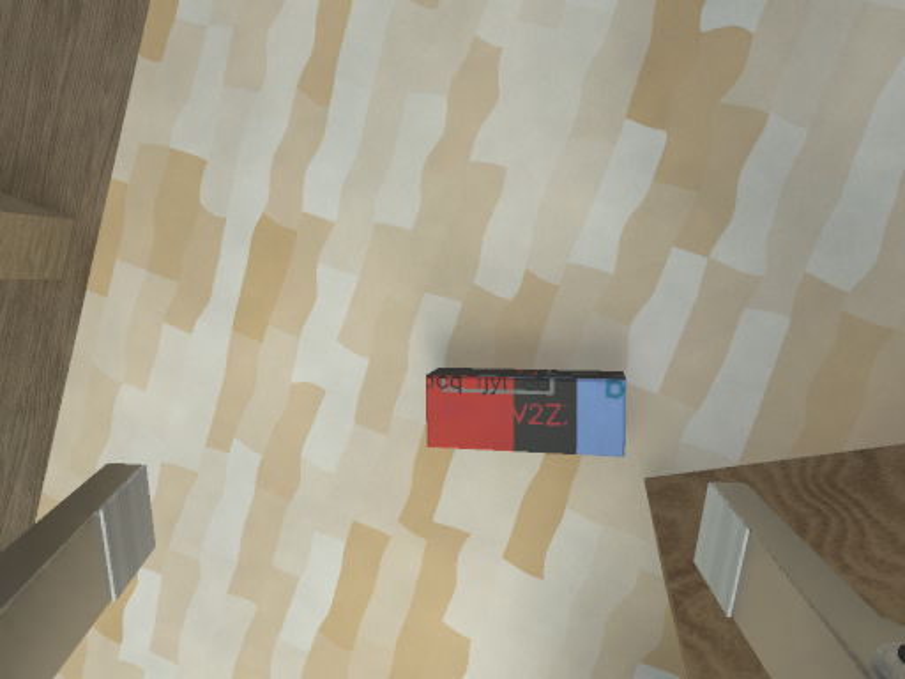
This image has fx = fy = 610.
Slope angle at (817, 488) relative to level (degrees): 76
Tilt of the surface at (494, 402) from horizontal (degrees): 0
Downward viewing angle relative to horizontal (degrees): 76
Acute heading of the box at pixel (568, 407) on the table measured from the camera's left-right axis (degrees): 1
